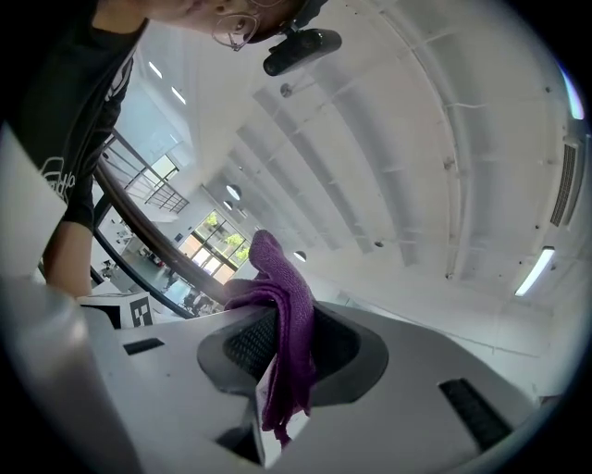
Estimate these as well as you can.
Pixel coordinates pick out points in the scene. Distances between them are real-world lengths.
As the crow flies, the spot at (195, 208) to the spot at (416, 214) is 29 ft.
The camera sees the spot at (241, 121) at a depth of 11 ft.
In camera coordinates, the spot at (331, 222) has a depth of 16 ft.
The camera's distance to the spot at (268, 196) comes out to 19 ft.
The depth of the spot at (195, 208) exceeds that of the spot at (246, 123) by 9 ft.
